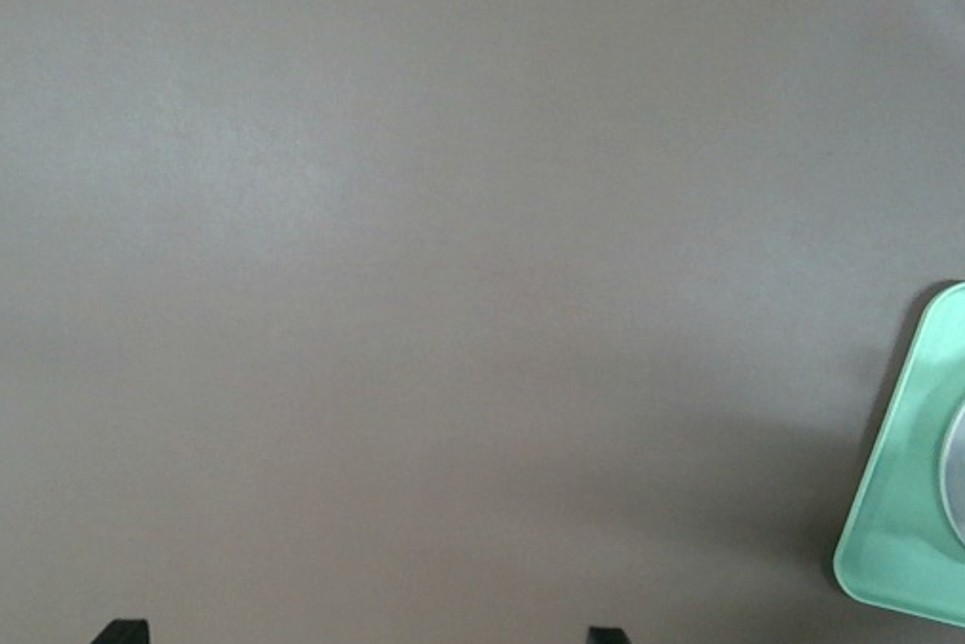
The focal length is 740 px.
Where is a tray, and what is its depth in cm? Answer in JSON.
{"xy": [922, 515], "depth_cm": 58.5}
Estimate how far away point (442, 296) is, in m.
0.581
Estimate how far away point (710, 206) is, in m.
0.561
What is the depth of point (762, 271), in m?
0.567
